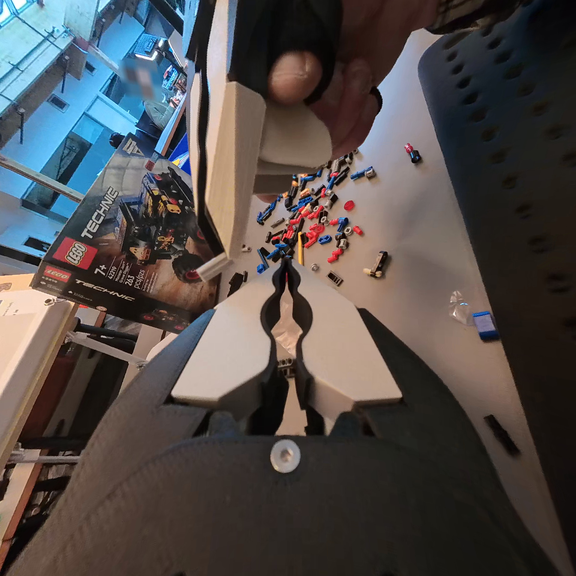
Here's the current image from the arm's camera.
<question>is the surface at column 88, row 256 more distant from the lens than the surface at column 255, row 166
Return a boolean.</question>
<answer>true</answer>
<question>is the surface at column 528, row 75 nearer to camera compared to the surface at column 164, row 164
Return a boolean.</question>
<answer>true</answer>
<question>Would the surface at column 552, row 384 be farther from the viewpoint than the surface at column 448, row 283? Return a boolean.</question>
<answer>false</answer>
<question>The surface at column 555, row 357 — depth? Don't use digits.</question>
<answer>four inches</answer>
